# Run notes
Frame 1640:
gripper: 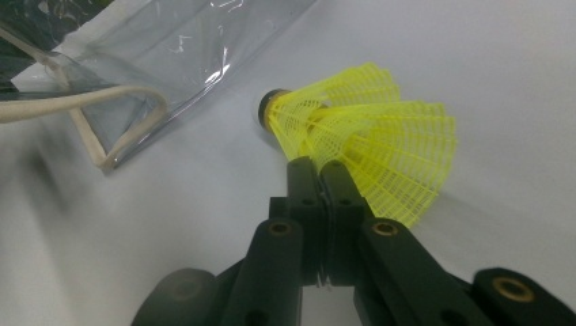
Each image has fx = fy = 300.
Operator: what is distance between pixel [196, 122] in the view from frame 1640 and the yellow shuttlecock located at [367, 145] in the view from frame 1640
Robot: 13.0 centimetres
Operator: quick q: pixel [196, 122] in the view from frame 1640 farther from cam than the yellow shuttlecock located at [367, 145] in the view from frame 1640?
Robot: yes
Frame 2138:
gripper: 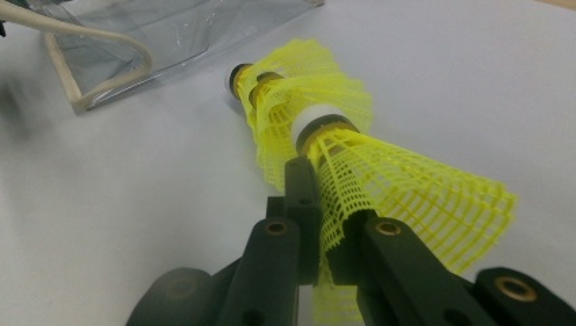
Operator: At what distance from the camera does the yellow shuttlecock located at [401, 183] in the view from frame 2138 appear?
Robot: 8.9 centimetres
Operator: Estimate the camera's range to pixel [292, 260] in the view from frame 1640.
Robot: 6.1 centimetres
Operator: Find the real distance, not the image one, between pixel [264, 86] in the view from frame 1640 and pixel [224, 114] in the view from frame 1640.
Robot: 3.4 centimetres
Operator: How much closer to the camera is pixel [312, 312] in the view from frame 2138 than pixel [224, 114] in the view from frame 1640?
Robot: 10.6 centimetres
